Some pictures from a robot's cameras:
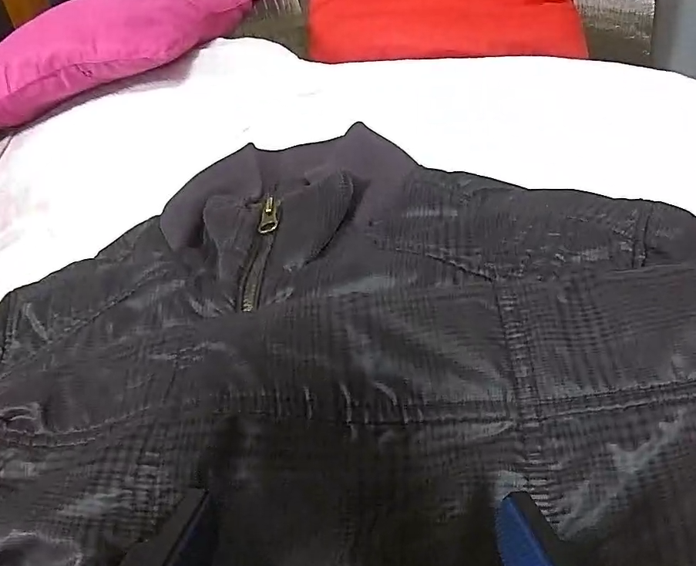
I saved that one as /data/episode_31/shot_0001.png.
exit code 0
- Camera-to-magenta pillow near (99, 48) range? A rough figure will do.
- 41 centimeters
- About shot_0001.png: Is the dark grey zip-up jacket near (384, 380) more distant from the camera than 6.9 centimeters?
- Yes
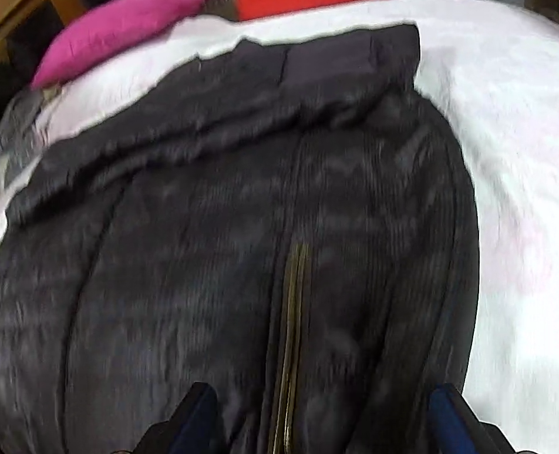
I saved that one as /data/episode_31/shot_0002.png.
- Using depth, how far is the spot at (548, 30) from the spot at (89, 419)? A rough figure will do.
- 73 centimeters
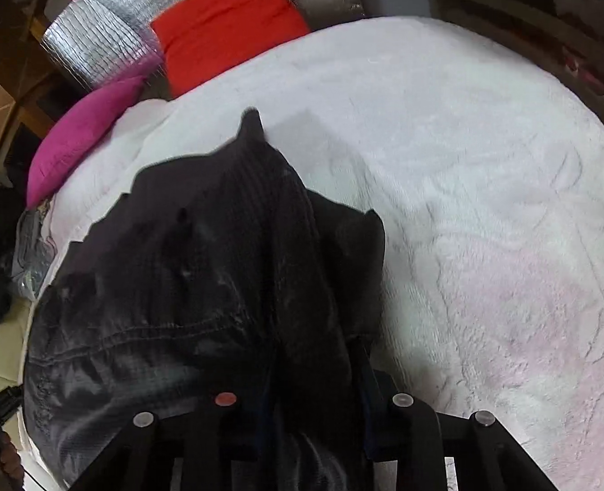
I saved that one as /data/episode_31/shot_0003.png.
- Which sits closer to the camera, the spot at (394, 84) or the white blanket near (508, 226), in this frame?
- The white blanket near (508, 226)
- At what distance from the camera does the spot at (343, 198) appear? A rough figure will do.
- 19 centimeters
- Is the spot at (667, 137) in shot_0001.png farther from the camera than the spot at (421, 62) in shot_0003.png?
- Yes
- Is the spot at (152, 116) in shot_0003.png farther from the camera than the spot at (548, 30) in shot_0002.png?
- Yes
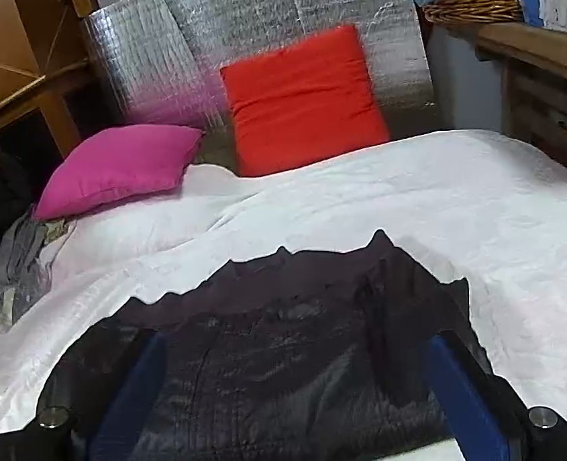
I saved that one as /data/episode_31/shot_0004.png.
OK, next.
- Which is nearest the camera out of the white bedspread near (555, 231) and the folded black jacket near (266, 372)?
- The folded black jacket
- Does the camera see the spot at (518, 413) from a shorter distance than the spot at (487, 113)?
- Yes
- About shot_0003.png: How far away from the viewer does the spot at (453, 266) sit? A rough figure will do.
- 13 centimeters
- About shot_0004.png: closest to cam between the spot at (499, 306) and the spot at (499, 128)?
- The spot at (499, 306)
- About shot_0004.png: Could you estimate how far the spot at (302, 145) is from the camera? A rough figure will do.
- 102 centimeters
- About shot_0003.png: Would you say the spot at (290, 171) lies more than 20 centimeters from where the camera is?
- No
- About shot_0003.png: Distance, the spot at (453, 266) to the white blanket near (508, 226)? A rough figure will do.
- 5 centimeters
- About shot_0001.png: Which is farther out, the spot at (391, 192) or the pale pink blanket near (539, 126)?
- The pale pink blanket near (539, 126)
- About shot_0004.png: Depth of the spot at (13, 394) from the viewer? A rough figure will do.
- 56 centimeters
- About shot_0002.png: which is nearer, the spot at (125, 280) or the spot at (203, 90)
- The spot at (125, 280)
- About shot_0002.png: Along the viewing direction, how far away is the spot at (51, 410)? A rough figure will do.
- 19 centimeters
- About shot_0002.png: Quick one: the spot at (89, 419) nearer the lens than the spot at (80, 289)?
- Yes
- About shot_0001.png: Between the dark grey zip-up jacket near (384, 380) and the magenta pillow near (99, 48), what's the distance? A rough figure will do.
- 48 centimeters
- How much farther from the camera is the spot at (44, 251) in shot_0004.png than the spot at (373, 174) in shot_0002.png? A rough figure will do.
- 69 centimeters
